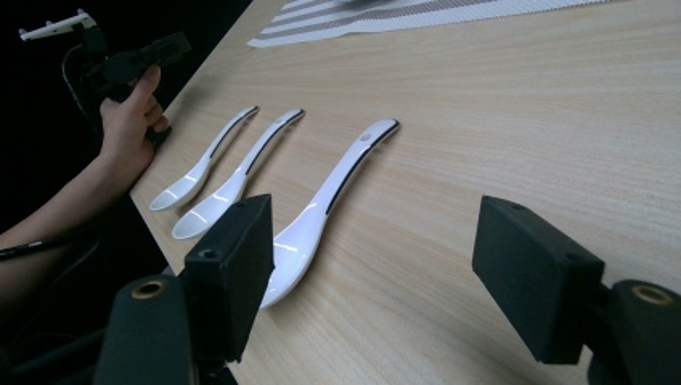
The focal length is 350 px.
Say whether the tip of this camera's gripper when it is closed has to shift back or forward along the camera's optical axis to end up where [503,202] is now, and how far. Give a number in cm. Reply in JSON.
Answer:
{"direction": "back", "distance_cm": 2.1}

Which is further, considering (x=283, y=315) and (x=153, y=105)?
(x=153, y=105)

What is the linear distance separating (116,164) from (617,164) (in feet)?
1.587

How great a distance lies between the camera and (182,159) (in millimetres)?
401

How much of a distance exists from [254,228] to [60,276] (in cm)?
45.7

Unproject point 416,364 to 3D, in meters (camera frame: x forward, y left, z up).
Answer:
(0.125, -0.028, -0.062)

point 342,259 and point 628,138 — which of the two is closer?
point 628,138

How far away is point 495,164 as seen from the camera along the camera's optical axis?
0.492 feet

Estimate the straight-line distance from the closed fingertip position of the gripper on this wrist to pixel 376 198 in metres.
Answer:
0.071

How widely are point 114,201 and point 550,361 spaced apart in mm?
499

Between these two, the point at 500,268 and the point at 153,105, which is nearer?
the point at 500,268

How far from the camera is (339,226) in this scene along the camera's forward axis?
0.187m

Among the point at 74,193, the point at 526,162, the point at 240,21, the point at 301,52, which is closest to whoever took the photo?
the point at 526,162

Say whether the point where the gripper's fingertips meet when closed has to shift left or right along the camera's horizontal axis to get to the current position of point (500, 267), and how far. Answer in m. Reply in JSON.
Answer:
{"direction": "right", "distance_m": 0.031}

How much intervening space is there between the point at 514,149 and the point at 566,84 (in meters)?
0.037

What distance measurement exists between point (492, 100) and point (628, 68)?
0.052m

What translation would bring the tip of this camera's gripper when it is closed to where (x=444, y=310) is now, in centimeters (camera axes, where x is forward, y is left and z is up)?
(1.7, -3.0, -3.8)

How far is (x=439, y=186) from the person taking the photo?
162mm

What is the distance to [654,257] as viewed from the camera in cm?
10.1

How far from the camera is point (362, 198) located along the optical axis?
18.8 centimetres

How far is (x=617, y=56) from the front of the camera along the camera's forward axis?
14.2 cm

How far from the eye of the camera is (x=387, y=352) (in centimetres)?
13.4

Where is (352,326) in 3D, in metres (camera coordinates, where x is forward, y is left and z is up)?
(0.150, -0.005, -0.058)

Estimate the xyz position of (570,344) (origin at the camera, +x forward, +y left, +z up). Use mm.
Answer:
(68, -45, -30)

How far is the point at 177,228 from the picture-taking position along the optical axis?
10.01 inches

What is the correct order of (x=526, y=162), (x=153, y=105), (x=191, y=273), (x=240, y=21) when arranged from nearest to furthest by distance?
(x=191, y=273) < (x=526, y=162) < (x=153, y=105) < (x=240, y=21)
